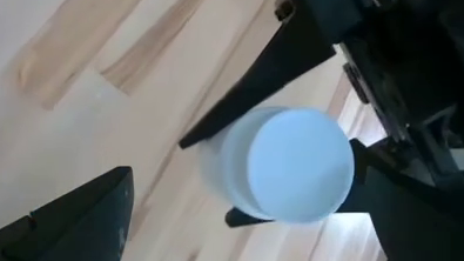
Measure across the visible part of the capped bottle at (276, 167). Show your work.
Physical size ~ 3.4 cm
Opposite edges: (274, 220), (280, 107)
Size in pixels = sqrt((280 - 274)**2 + (220 - 107)**2) = 113 px
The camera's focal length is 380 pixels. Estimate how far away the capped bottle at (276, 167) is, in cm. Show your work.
Distance = focal length * physical size / size in pixels = 380 * 3.4 / 113 = 11.4 cm
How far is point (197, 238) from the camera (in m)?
0.347
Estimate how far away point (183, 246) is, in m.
0.338
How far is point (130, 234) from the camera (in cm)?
31.1
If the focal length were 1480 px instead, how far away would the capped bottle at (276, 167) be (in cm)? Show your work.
Distance = focal length * physical size / size in pixels = 1480 * 3.4 / 113 = 44.5 cm
